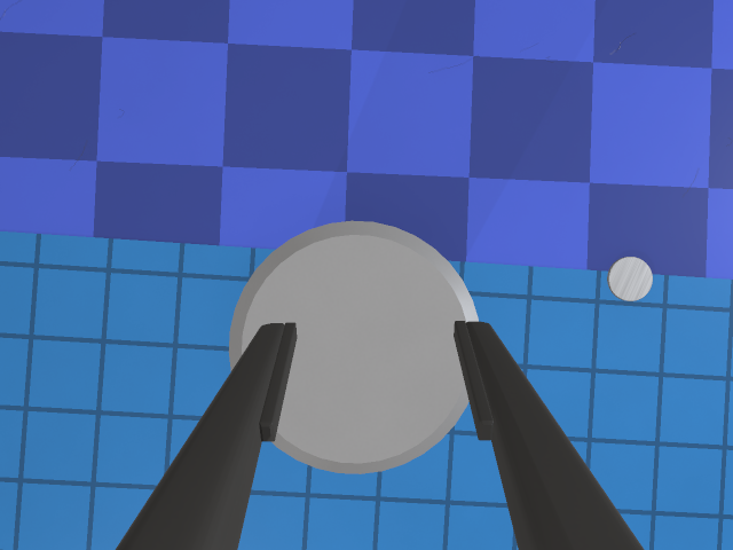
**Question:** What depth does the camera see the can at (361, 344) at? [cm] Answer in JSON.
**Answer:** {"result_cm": 14.5}

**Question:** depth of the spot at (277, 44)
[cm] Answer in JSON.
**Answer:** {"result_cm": 26.8}

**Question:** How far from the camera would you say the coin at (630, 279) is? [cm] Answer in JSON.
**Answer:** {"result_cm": 26.9}

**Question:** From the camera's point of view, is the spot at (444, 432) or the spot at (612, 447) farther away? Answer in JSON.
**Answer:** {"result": "spot at (612, 447)"}

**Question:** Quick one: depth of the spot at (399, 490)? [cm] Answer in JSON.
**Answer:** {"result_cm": 26.6}

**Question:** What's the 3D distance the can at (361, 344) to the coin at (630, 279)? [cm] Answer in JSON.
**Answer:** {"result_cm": 17.8}

